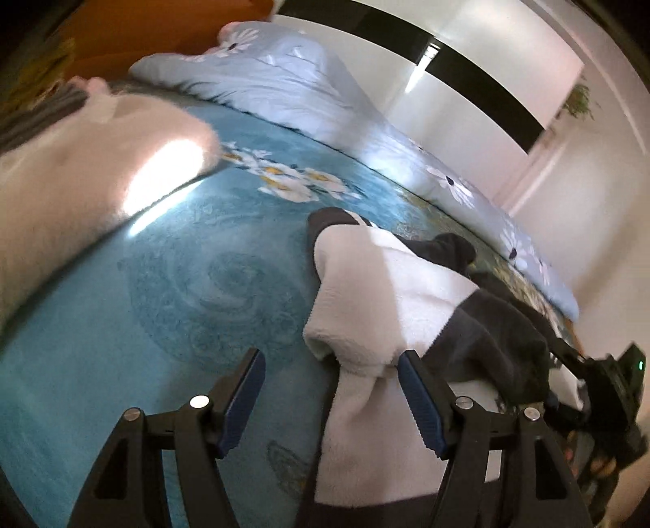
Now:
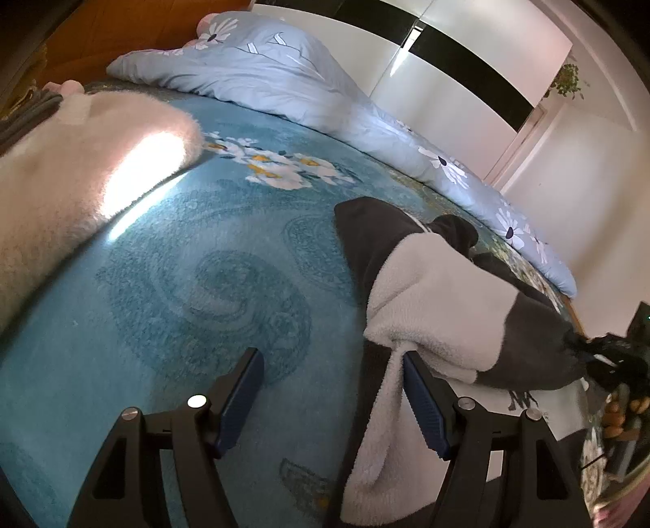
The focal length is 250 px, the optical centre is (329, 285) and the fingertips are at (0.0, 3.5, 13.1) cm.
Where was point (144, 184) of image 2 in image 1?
[165, 186]
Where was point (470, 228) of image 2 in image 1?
[467, 246]
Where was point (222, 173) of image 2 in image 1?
[237, 182]
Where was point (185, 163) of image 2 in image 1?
[203, 170]
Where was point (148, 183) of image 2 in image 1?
[168, 186]
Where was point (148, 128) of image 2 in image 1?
[169, 133]
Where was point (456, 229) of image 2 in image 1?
[454, 247]
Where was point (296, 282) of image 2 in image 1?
[298, 285]
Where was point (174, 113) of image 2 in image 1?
[194, 121]
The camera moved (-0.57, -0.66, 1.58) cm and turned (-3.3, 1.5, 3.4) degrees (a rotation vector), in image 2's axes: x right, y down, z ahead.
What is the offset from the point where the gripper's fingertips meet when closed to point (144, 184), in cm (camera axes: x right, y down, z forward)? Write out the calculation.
Same point in image 1: (165, 186)
Lens distortion: too large to triangulate
Depth: about 14.7 cm
Right of the camera: about -14.7 cm
Down from the camera: about -8.1 cm
From the fingertips = (right, down, depth) - fingertips = (-14.7, -8.1, 14.7) - (0.0, 3.5, 13.1) = (-14.7, -11.6, 1.6) cm
Would closing now pinch that exact spot? no
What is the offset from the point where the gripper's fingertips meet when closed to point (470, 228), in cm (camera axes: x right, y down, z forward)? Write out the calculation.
Same point in image 1: (467, 246)
Lens distortion: too large to triangulate
Depth: about 26.6 cm
Right of the camera: about 17.4 cm
Down from the camera: about -6.9 cm
From the fingertips = (right, down, depth) - fingertips = (17.4, -6.9, 26.6) - (0.0, 3.5, 13.1) = (17.4, -10.4, 13.5) cm
Would closing now pinch that exact spot? no
